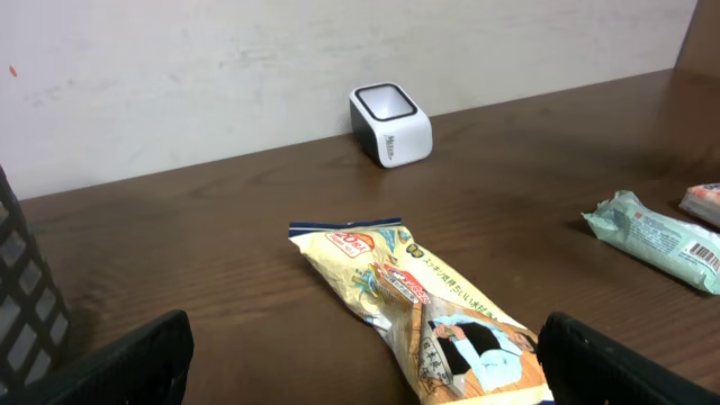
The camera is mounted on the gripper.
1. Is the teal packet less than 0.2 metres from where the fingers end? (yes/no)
no
